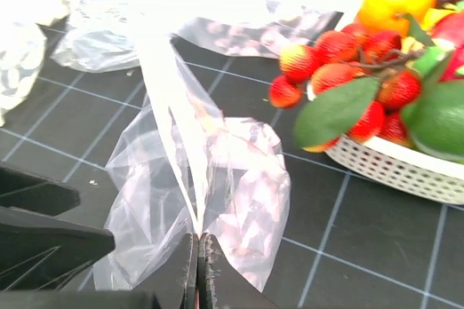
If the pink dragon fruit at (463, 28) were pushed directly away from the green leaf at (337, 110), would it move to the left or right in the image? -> right
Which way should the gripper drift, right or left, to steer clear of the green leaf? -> left
